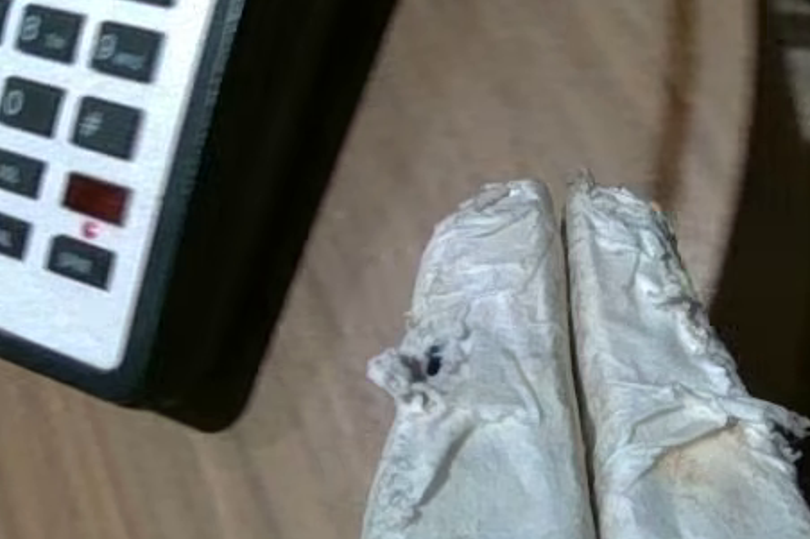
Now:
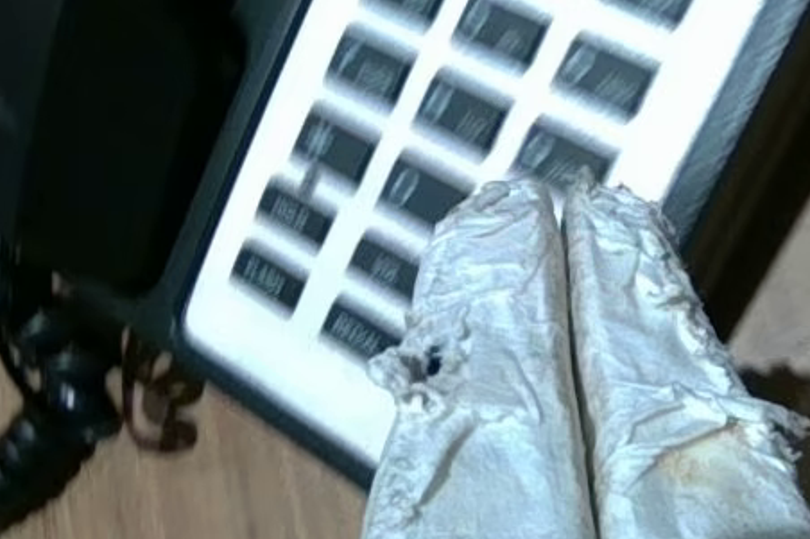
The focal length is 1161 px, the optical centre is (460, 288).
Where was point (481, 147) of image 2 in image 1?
[64, 58]
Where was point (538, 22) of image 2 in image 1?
out of view
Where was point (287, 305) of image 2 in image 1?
out of view
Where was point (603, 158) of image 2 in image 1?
[151, 46]
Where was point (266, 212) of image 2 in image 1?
out of view
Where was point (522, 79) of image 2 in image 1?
out of view
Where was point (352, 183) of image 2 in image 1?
out of view
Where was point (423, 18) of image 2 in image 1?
out of view
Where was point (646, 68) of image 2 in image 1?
out of view
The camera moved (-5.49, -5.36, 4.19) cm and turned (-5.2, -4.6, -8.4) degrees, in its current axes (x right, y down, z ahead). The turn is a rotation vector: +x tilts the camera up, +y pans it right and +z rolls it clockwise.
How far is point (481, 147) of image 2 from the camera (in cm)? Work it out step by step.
In image 1: (64, 58)
Lens distortion: small
With the camera's turn undone = (64, 58) rotated by (5.2, 4.6, 8.4) degrees = (202, -96)
Parallax in x = 202 − 481 = -279 px
Pixels from centre = 202 − 460 = -258 px
Depth = (focal length × move right − pixels from centre × move ahead) ÷ parallax = (1161 × (-5.49) − (-258) × 4.19) ÷ (-279) = (-6373.89 − (-1081.02)) ÷ (-279) = -5292.87 ÷ (-279) = 19.0 cm
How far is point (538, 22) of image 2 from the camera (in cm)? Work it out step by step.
In image 1: out of view, so can't triangulate
Estimated depth ≈ 18.4 cm
